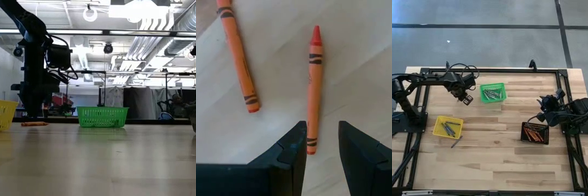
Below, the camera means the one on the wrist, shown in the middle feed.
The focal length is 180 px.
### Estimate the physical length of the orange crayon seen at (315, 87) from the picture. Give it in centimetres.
9.3 cm

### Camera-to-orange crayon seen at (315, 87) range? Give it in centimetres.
12.2 cm

